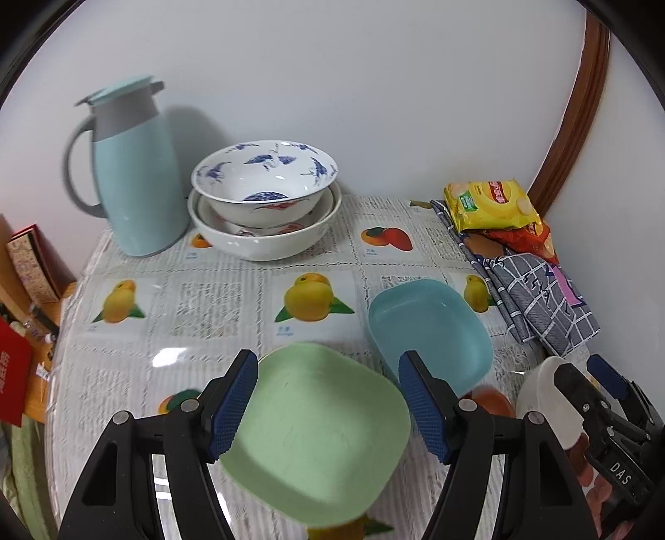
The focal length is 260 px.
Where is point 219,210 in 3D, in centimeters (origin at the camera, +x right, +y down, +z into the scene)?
(-11.9, -8.7, 25.4)

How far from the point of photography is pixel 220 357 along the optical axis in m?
0.230

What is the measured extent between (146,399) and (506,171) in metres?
0.758

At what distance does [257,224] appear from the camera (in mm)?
261

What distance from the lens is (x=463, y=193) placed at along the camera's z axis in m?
0.385

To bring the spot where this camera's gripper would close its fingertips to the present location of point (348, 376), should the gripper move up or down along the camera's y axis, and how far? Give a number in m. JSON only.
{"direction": "down", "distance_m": 0.042}

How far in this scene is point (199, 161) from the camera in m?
0.339

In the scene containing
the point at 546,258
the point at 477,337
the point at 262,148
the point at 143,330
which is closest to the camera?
the point at 143,330

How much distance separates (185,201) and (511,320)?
1.668 feet

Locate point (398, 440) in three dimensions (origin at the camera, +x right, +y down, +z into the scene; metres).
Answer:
(0.056, 0.121, 0.174)

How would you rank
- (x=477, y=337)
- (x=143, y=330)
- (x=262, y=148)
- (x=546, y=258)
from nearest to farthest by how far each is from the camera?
1. (x=143, y=330)
2. (x=477, y=337)
3. (x=262, y=148)
4. (x=546, y=258)

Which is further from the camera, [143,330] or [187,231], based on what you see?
[187,231]

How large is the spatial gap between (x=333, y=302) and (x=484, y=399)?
201 mm

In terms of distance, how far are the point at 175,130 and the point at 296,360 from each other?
37.6 centimetres

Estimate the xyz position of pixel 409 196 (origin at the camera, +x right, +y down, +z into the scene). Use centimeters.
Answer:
(16.3, -18.6, 47.2)

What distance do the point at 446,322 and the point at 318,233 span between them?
18.6 cm

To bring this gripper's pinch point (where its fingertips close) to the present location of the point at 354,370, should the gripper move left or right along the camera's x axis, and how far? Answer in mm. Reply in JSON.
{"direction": "right", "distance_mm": 23}

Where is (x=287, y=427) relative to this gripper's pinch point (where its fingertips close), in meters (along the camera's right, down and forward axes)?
(-0.035, 0.085, 0.067)

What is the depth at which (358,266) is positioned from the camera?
0.324m

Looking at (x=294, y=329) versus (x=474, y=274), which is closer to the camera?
(x=294, y=329)

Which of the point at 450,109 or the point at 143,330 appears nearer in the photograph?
the point at 143,330

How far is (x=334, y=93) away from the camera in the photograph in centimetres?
30.0

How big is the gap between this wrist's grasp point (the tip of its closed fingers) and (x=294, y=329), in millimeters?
132

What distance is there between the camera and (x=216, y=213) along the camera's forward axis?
280 mm

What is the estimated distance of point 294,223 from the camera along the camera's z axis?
28.1cm

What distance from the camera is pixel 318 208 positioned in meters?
0.307

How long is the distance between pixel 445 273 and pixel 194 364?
0.340 m
